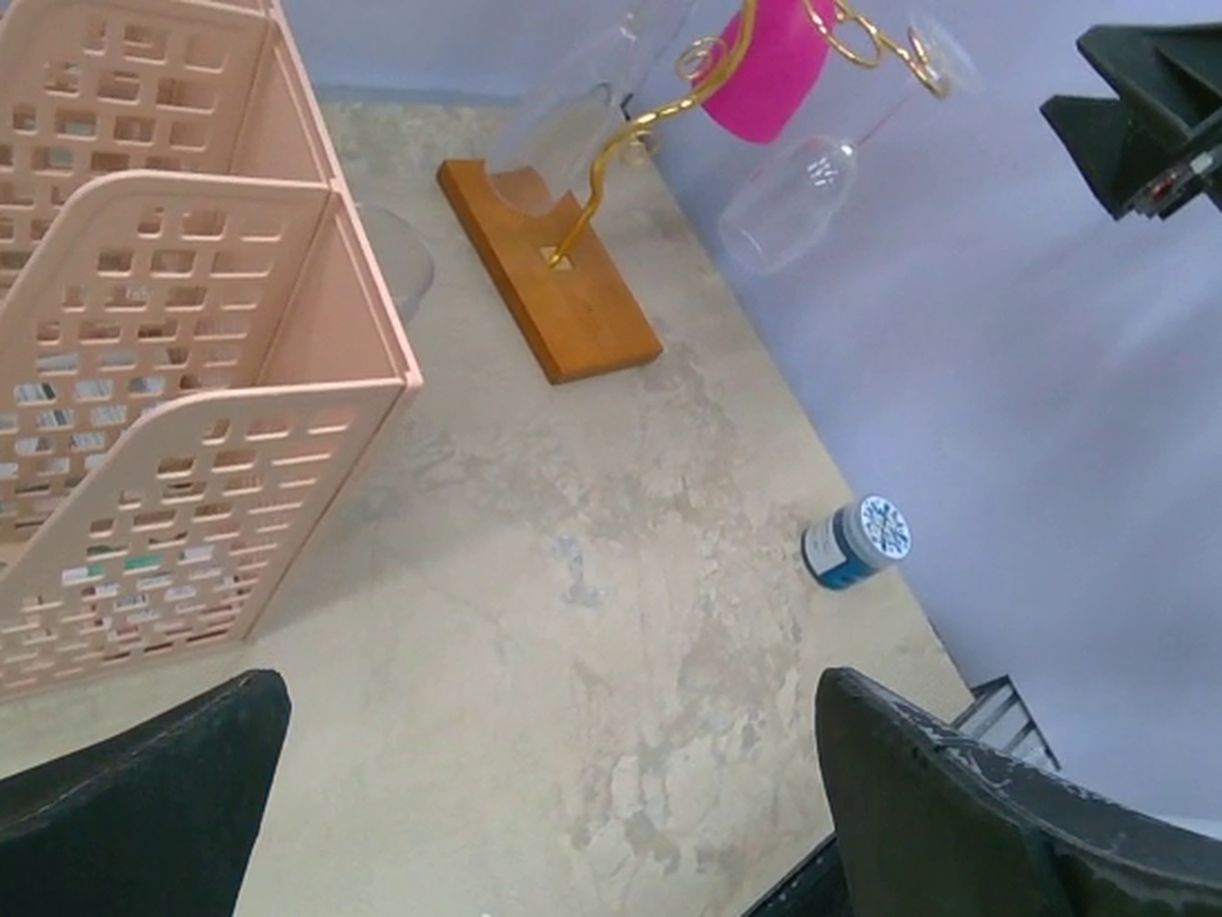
- further back: the small blue-labelled bottle at pixel (864, 535) or the basket at pixel (172, 350): the small blue-labelled bottle
- the small blue-labelled bottle at pixel (864, 535) major axis length: 0.091 m
- the small blue-labelled bottle at pixel (864, 535) - width: 0.061 m
- the small blue-labelled bottle at pixel (864, 535) distance from the basket at pixel (172, 350): 0.549 m
